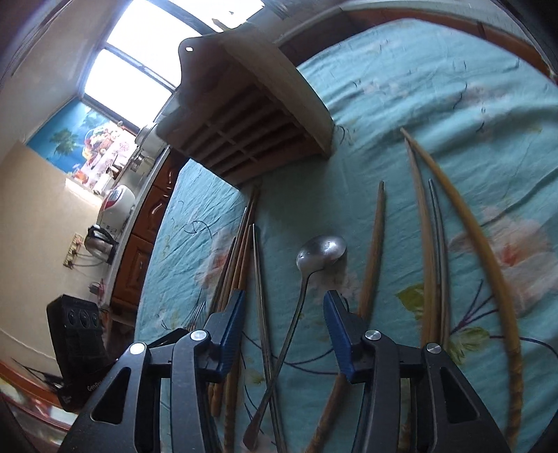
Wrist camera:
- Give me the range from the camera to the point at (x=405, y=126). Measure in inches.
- It's roughly 5.0in from the lens.
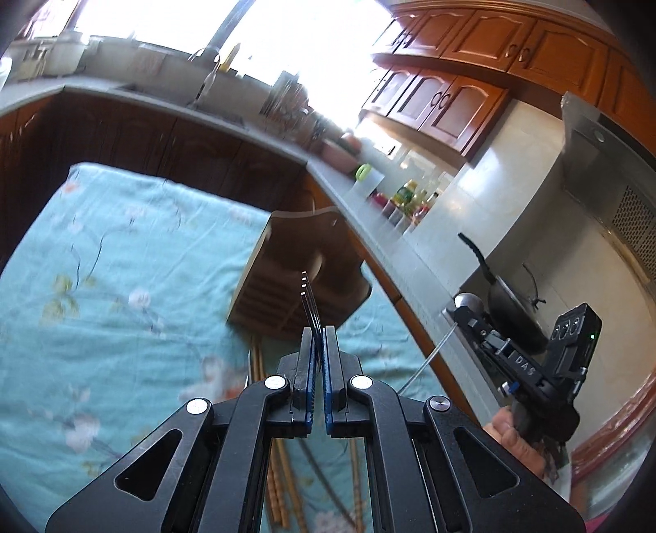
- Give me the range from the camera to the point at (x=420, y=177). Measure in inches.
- It's roughly 51.0in from the lens.
